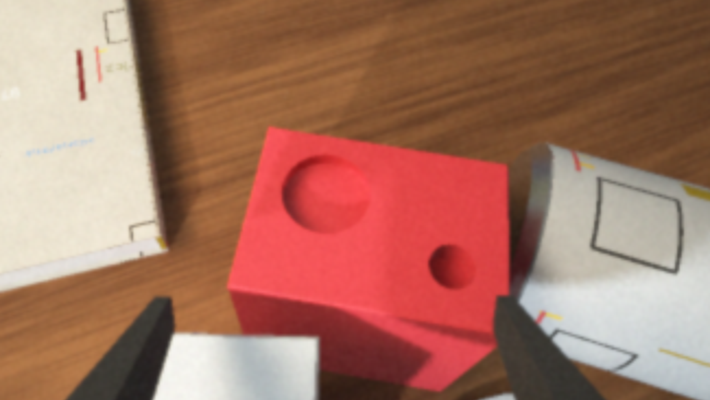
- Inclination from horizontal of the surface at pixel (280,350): 2°
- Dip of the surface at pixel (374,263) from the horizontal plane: 0°
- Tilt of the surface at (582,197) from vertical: 89°
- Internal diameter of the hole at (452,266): 12 mm
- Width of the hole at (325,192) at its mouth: 24 mm
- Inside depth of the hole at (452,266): 9 mm
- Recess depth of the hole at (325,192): 5 mm
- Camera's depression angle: 63°
